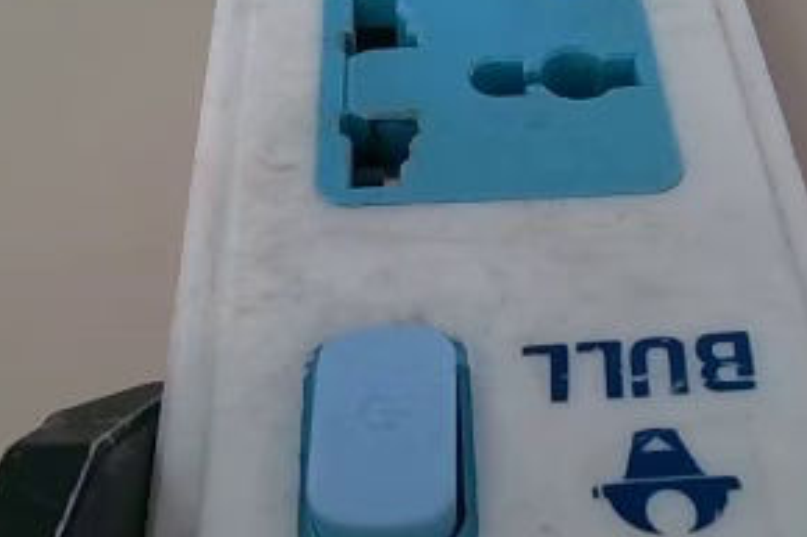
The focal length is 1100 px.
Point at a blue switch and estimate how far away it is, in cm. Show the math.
Pixel: (388, 390)
Edges: (304, 447), (468, 447)
Apparent size = 468 − 304 = 164 px
True size ≈ 1.2 cm
Distance = focal length × true size / apparent size = 1100 × 1.2 / 164 = 8.0 cm
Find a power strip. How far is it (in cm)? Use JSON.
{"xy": [530, 521], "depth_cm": 7.7}
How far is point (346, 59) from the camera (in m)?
0.107
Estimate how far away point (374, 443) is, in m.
0.077
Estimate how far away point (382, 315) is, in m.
0.088
